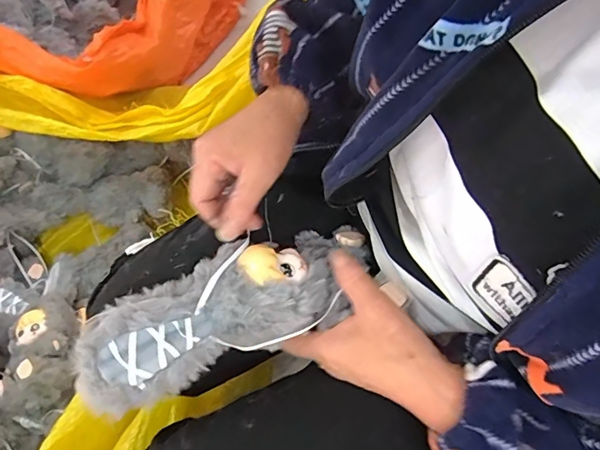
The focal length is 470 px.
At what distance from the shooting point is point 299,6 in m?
0.356

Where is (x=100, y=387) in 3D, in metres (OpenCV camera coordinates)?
(-0.121, 0.099, 0.284)

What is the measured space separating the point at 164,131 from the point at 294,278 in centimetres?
42.3

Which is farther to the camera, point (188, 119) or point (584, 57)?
point (188, 119)

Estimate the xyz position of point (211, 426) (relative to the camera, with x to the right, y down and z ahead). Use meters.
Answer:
(-0.060, 0.137, 0.318)

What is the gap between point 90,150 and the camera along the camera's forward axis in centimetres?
76.1

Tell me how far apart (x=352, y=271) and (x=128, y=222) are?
0.541 m

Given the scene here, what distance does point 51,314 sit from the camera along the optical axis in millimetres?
640

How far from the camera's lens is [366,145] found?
276mm

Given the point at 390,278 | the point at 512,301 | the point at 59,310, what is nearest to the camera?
the point at 512,301

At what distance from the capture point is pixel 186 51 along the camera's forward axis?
33.48 inches

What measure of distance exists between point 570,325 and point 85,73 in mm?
681

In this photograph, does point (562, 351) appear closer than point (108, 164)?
Yes

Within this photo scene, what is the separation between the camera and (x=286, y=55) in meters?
0.332

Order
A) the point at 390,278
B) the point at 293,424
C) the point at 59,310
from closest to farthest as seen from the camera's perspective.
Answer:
the point at 293,424
the point at 390,278
the point at 59,310

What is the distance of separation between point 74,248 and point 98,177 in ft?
0.437

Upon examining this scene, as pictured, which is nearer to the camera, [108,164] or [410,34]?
[410,34]

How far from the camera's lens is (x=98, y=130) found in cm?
69.5

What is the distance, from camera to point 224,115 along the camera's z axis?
64.1 cm

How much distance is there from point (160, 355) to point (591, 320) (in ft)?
0.783

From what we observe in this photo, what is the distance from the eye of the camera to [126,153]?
81.9 centimetres

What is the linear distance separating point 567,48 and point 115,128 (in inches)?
25.10

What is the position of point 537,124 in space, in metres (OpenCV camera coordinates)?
(0.106, -0.045, 0.208)
